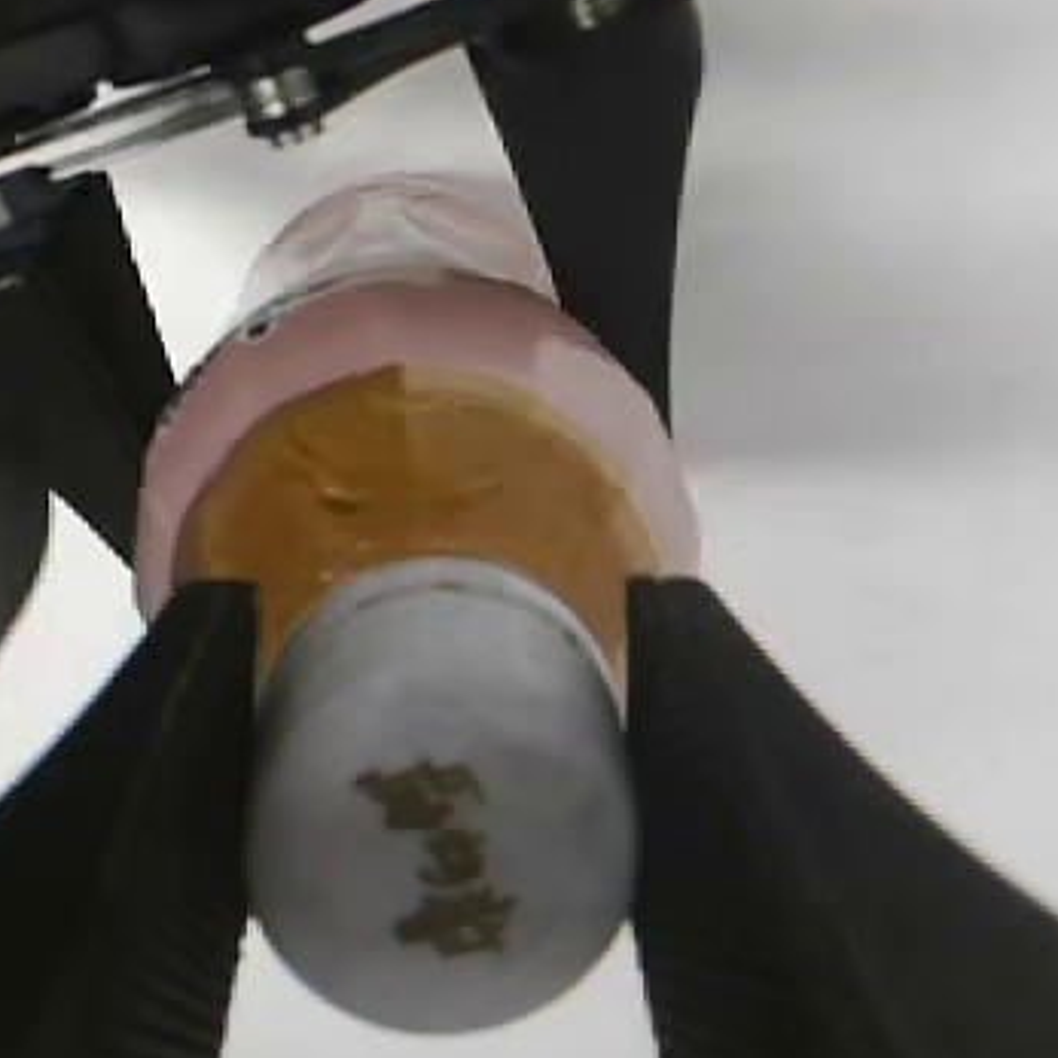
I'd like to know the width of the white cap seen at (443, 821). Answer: roughly 2.7 centimetres
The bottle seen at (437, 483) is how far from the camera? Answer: roughly 14.3 centimetres
